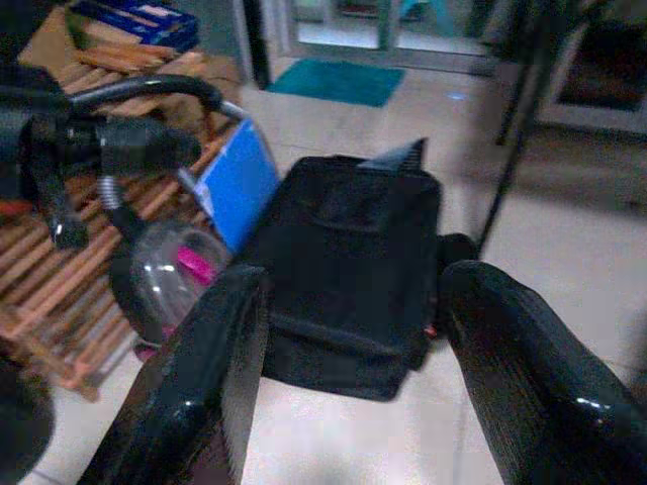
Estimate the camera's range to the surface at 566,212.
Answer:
It's about 105.0 centimeters away.
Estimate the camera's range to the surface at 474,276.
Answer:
It's about 8.5 centimeters away.
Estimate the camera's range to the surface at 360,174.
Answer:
It's about 90.3 centimeters away.
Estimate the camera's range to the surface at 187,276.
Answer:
It's about 71.3 centimeters away.
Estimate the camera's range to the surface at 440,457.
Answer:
It's about 69.6 centimeters away.
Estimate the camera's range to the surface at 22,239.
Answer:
It's about 68.0 centimeters away.
